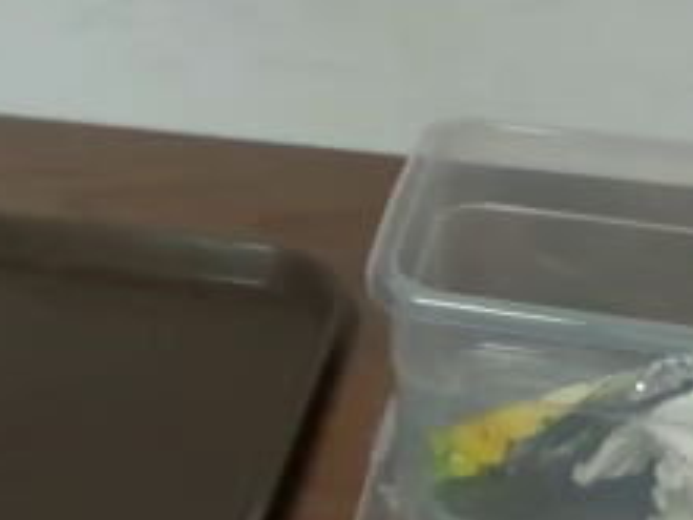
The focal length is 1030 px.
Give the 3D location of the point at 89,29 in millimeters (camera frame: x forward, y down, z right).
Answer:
(625, -133, -146)

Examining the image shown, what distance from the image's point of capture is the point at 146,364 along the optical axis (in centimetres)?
42.5

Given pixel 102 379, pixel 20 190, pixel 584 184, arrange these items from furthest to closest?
pixel 20 190, pixel 102 379, pixel 584 184

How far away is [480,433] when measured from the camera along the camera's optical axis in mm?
303

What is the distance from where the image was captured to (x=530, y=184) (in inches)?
15.02

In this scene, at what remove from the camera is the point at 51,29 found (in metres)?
0.63

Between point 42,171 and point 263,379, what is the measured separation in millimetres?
239

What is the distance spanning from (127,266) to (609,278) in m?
0.23

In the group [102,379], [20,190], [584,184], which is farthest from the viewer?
[20,190]

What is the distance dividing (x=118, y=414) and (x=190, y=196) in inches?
7.65

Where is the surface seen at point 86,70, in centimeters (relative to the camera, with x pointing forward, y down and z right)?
(63.8, -11.2, -15.1)

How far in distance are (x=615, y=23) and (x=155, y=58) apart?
268 millimetres

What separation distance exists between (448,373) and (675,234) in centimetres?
13.4

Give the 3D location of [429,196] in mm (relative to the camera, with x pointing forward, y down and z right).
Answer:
(342, -21, 29)

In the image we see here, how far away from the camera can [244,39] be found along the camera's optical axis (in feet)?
1.99

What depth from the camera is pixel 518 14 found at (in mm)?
567

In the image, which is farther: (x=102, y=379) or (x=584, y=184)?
(x=102, y=379)

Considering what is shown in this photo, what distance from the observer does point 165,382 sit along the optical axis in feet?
1.36

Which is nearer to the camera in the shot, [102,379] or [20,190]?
[102,379]

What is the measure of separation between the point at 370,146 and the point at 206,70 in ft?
0.34

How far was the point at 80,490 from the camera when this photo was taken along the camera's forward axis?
358 millimetres

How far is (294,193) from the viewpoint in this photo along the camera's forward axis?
1.869 feet
